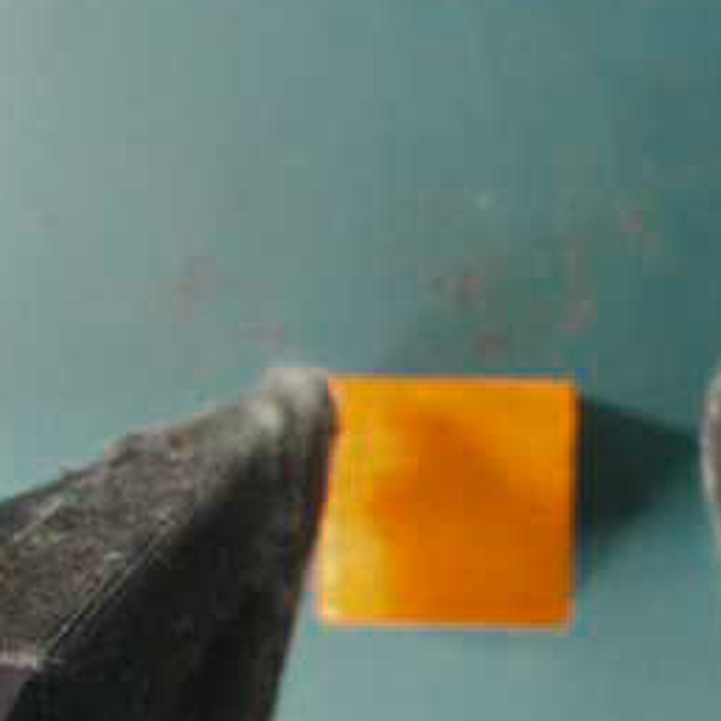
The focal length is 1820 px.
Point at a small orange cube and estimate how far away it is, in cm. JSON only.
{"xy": [453, 497], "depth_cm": 17.8}
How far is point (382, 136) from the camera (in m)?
0.206
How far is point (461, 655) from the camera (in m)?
0.202
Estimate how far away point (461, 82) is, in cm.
20.6
